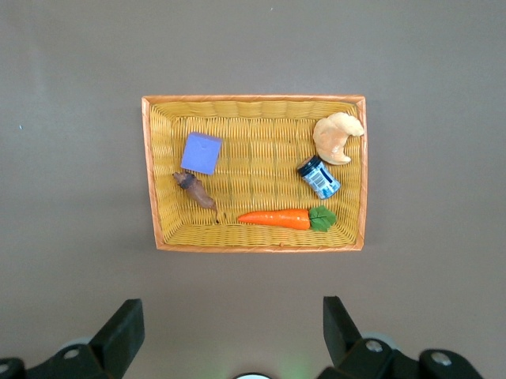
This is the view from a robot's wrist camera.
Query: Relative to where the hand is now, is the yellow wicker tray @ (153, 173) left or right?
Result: Left
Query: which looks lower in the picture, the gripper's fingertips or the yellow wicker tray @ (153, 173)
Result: The gripper's fingertips
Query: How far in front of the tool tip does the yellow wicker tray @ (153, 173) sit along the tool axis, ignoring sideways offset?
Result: 39.4 cm
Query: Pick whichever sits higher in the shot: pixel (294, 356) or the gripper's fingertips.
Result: The gripper's fingertips
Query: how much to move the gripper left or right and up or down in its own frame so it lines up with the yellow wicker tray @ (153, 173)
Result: Left: 16.7 cm, then up: 4.6 cm
